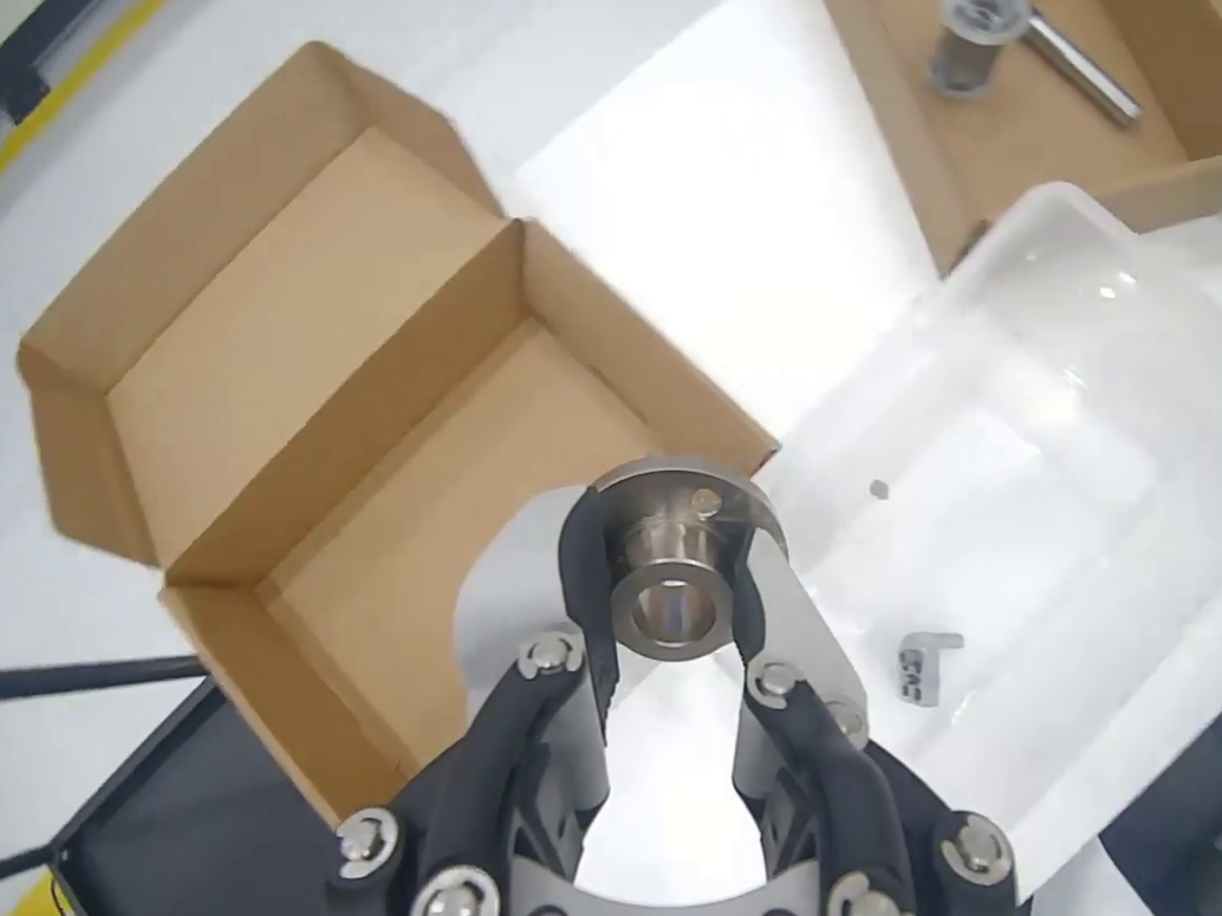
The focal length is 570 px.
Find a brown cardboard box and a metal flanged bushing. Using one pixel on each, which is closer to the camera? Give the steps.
Brown cardboard box: at (318, 368), depth ≈ 35.5 cm
Metal flanged bushing: at (680, 519), depth ≈ 13.2 cm
Comparison: 13.2 < 35.5
Closer: metal flanged bushing
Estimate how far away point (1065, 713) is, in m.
0.330
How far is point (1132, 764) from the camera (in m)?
0.310
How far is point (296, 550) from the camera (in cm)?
39.9
